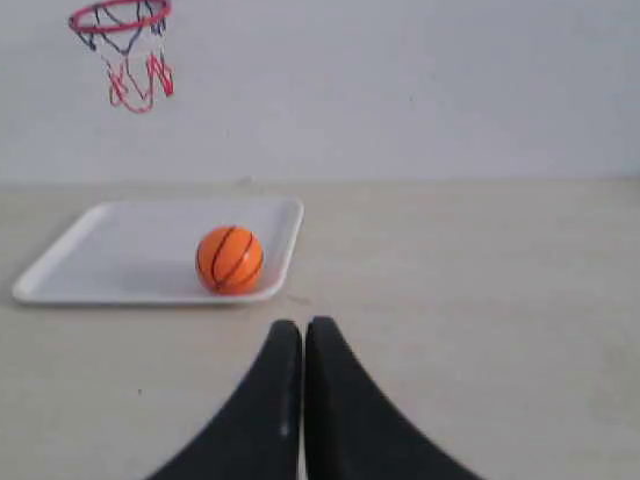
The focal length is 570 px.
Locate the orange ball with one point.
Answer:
[230, 259]

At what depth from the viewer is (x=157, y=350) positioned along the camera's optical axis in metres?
0.456

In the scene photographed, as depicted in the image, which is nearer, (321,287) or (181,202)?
(321,287)

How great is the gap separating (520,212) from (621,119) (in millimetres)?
160

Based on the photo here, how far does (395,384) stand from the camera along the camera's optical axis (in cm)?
40.5

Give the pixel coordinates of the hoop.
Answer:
(117, 16)

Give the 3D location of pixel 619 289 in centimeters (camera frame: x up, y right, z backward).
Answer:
(-4.0, 24.4, -48.0)

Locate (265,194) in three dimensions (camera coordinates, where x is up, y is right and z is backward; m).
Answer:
(0.056, -0.067, -0.698)

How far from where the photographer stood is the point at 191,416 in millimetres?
394

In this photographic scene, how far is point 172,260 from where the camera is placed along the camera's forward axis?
22.48 inches

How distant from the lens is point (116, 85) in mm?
679

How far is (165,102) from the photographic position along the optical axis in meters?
0.685

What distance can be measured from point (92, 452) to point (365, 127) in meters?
0.448

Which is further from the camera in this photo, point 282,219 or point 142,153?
point 142,153

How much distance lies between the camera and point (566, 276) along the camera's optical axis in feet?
1.646

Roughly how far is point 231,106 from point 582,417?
0.489 meters

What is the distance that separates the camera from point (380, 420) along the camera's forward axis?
0.266ft

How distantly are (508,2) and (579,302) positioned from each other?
31.4 cm

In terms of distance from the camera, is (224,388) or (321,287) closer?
(224,388)
